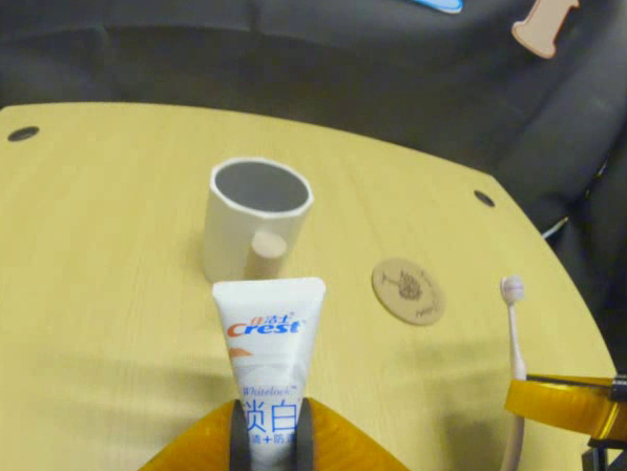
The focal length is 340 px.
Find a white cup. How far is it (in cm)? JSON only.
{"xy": [259, 197], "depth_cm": 30.0}
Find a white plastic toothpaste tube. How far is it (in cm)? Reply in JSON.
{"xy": [269, 307], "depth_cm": 12.4}
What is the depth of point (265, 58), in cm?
53.3
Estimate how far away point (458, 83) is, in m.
0.532
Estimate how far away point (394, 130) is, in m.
0.641
